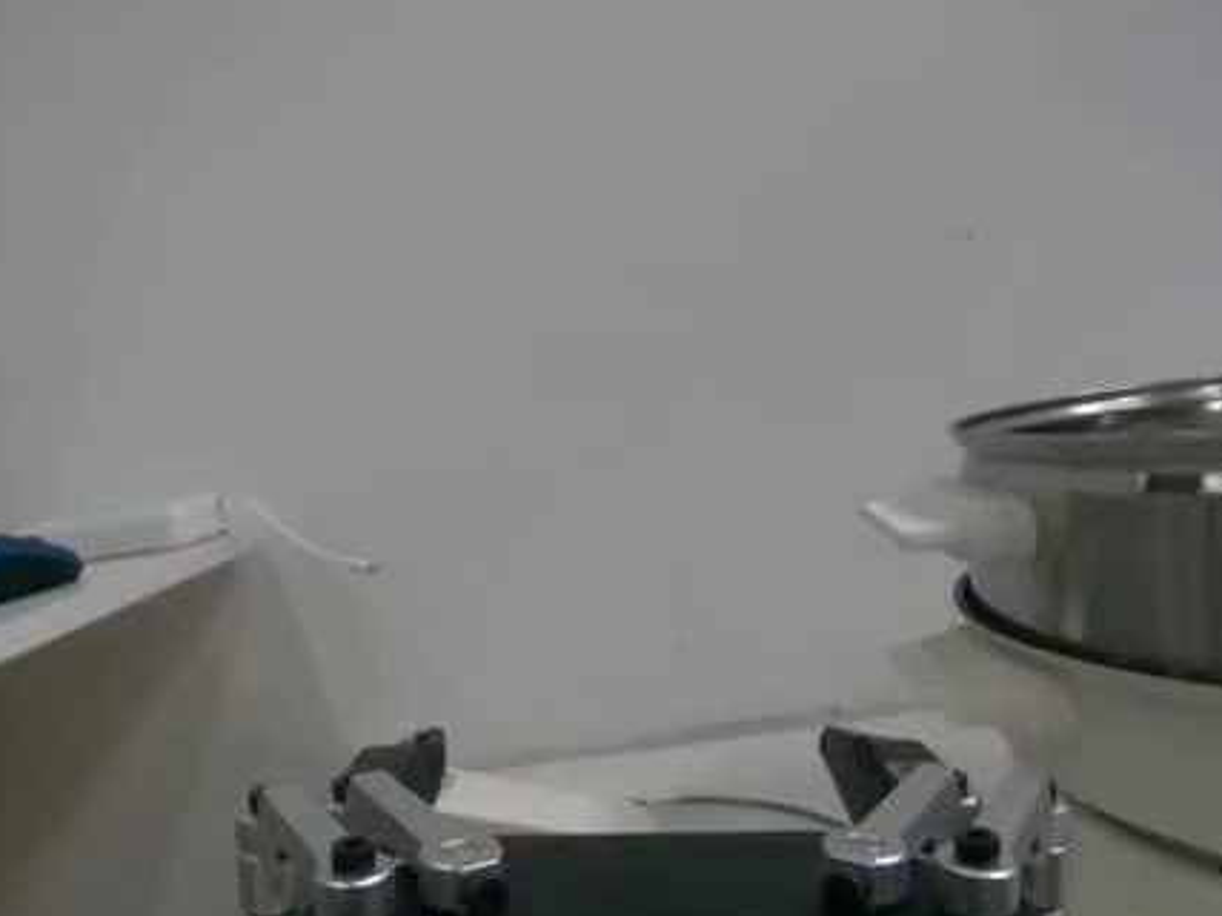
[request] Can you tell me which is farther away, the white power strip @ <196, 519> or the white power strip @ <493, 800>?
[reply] That's the white power strip @ <196, 519>.
